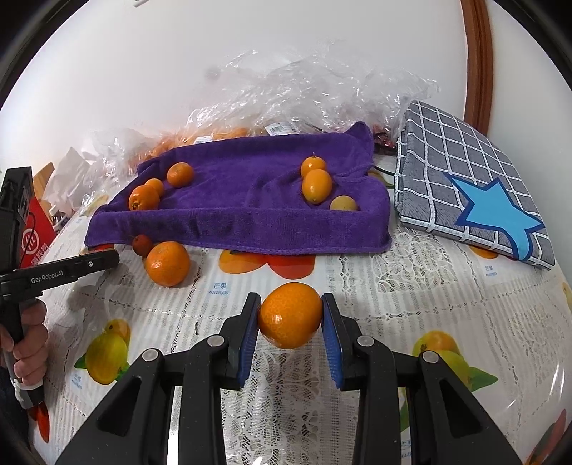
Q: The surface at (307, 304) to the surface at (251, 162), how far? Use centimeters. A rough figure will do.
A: 28 centimeters
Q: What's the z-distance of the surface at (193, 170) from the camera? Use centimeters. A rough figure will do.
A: 29 centimeters
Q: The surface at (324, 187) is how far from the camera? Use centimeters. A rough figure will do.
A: 22 centimeters
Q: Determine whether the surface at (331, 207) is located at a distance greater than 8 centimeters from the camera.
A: Yes
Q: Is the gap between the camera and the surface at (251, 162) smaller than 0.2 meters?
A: No
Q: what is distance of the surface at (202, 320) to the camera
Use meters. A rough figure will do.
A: 0.15 meters
